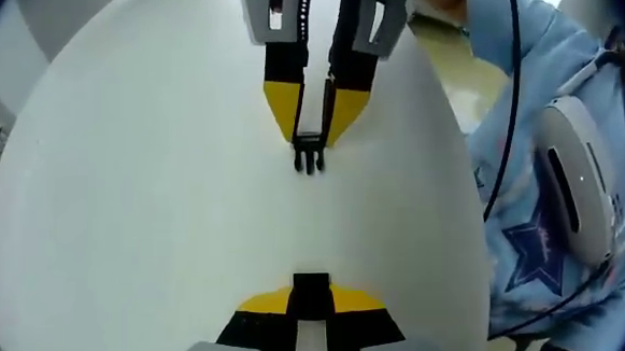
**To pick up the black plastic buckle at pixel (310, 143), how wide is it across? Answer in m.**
0.019 m

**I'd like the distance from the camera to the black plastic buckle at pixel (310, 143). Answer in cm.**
14.8 cm

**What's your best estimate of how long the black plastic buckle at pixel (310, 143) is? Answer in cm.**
2.7 cm

